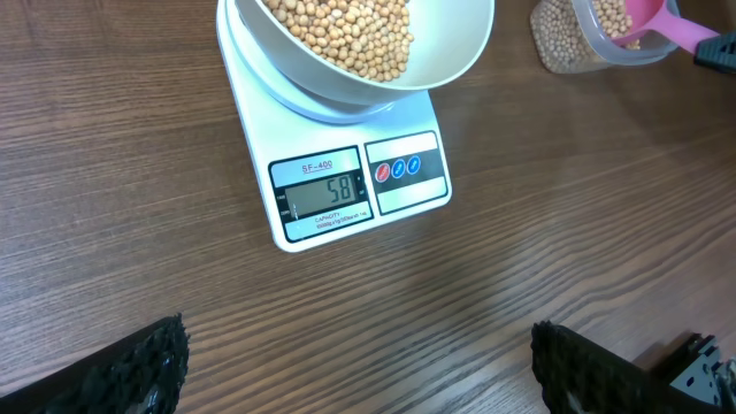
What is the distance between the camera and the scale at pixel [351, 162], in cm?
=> 27.0 centimetres
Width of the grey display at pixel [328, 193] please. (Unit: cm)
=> 2.0 centimetres
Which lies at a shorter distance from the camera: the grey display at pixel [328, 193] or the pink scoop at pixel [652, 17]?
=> the grey display
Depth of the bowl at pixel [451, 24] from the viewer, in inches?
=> 10.3 inches
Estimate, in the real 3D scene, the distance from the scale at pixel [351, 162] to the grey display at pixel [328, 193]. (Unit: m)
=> 0.029 metres
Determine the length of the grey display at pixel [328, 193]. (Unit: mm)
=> 49 millimetres
